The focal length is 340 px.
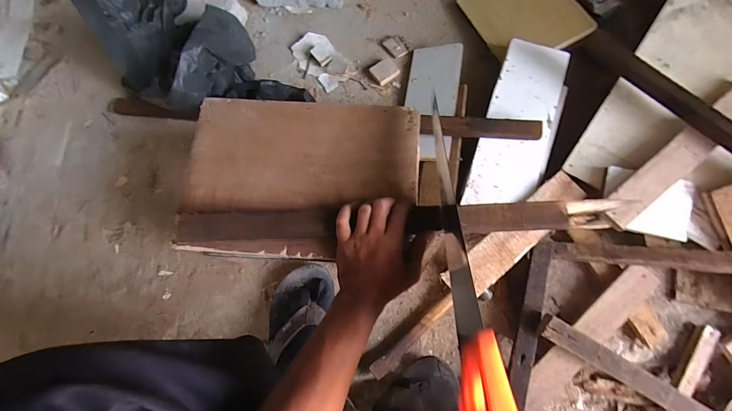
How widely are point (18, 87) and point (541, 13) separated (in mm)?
1175

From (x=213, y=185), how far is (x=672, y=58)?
0.813 metres

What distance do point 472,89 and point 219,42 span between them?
19.50 inches

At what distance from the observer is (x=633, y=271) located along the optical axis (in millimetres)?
572

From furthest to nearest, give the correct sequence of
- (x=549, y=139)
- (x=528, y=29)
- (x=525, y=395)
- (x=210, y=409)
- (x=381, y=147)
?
(x=528, y=29), (x=549, y=139), (x=525, y=395), (x=381, y=147), (x=210, y=409)

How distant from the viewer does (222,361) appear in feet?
1.112

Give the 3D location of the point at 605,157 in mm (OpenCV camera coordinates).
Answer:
(428, -85, 606)

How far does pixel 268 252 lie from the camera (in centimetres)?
43.8

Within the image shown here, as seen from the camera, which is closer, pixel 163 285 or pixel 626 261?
pixel 626 261

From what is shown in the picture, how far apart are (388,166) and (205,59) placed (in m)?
0.417

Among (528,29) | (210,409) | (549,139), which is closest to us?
(210,409)

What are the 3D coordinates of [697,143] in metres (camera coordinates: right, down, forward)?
(0.551, -0.103, 0.565)

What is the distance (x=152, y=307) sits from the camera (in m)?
0.626

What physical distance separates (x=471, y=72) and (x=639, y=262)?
460mm

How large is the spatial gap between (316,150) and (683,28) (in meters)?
0.710

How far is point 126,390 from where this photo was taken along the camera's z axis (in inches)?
8.36

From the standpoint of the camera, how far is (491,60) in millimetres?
704

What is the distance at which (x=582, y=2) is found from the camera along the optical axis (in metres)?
0.718

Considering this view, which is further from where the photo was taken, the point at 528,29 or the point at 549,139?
the point at 528,29

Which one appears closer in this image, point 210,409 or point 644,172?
point 210,409

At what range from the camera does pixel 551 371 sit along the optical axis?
0.561 metres

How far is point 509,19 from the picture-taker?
28.68 inches

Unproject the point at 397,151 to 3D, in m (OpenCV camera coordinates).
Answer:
(0.043, -0.073, 0.464)
